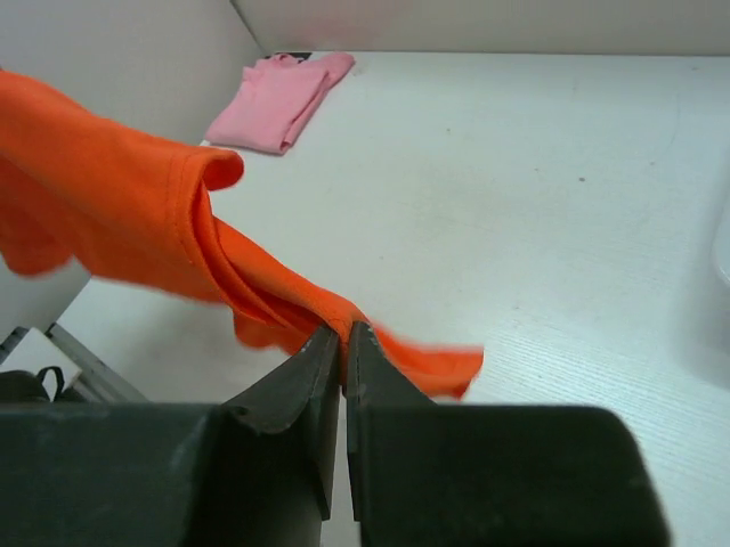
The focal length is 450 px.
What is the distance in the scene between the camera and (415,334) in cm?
48.9

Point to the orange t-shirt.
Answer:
(148,217)

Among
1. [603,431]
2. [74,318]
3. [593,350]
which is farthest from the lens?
[74,318]

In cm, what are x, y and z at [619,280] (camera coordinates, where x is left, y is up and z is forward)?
(-24.8, -0.1, 43.2)

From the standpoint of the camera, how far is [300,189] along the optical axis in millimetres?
678

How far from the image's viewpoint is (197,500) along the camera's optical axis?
0.112 ft

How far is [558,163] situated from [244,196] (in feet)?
1.532

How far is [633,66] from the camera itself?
549mm

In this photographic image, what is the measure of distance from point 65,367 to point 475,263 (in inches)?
24.82

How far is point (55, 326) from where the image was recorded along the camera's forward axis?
0.756m

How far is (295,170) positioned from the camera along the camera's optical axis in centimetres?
70.4

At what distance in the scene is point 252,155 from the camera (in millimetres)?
769

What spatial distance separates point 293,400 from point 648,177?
519 millimetres

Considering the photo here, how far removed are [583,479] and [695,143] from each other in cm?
57.3

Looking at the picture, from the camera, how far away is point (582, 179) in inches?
19.74

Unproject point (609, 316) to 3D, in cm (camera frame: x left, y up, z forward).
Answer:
(-23.2, -3.4, 42.0)

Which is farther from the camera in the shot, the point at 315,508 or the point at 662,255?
the point at 662,255

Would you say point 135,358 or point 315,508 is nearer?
point 315,508
